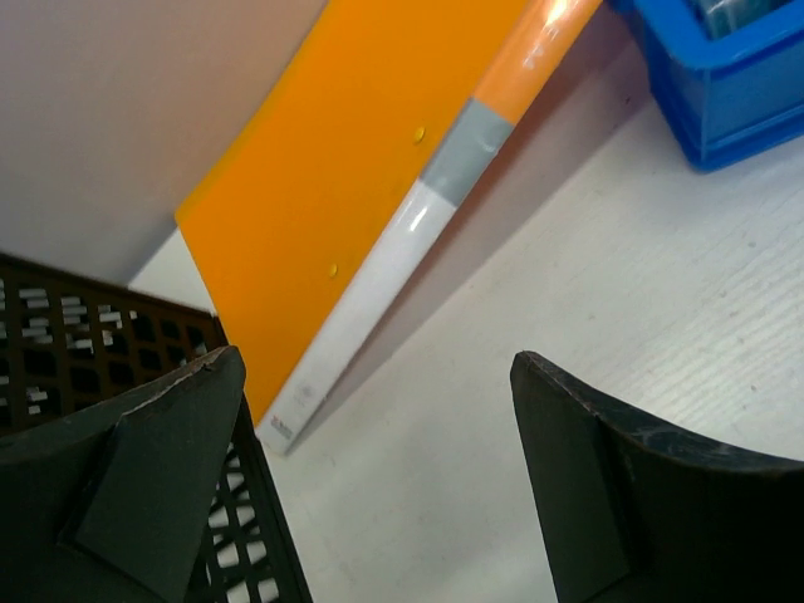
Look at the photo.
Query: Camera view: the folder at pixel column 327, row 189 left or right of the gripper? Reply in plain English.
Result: Hmm, left.
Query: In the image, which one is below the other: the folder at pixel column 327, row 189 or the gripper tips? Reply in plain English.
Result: The gripper tips appear below the folder at pixel column 327, row 189 in the image.
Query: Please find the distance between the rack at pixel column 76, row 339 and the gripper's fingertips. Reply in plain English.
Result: Looks like 20 centimetres.
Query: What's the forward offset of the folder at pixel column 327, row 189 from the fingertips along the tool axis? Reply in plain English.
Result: Roughly 16 centimetres.
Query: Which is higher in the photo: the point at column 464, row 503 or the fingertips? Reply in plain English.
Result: In the photo, the fingertips appear higher than the point at column 464, row 503.
